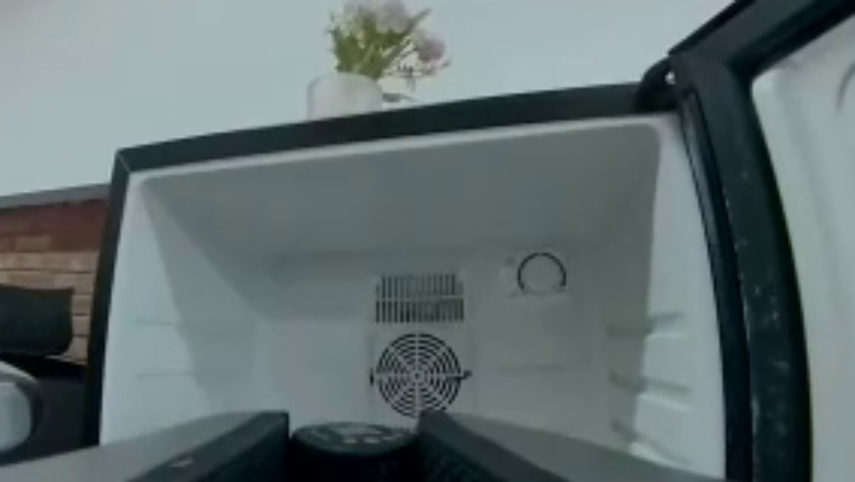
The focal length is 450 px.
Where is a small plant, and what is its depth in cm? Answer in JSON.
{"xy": [380, 43], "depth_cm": 54.7}
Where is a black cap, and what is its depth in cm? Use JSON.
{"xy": [353, 477], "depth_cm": 9.4}
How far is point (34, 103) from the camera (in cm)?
125.9
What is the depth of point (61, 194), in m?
1.129
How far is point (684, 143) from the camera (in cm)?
22.6
